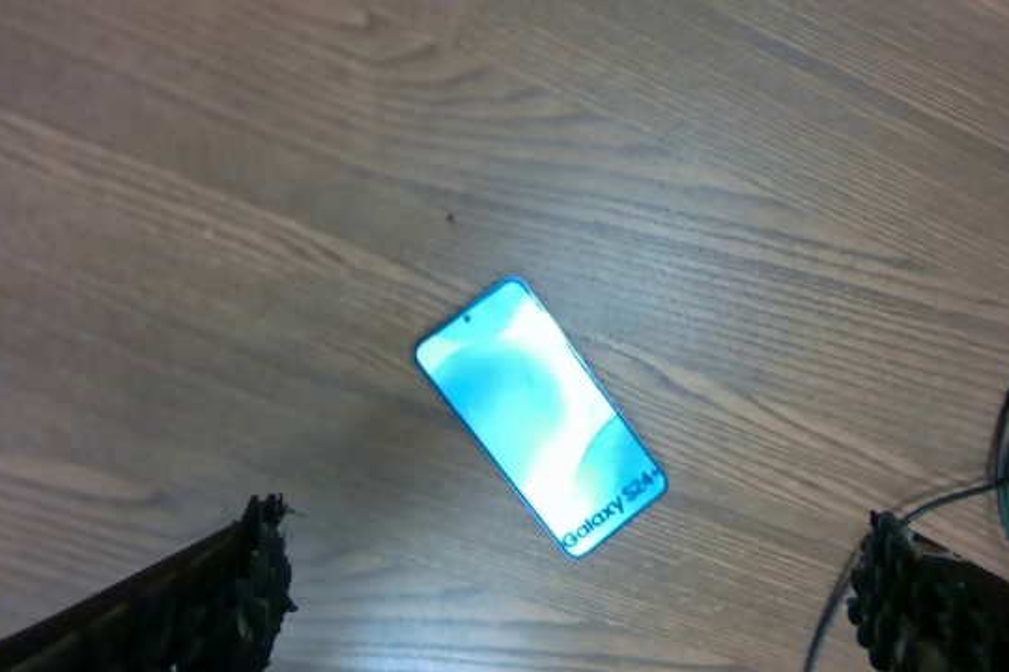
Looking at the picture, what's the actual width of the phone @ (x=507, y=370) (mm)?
75 millimetres
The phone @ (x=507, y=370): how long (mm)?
156 millimetres
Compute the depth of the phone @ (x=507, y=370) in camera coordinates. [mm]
346 millimetres
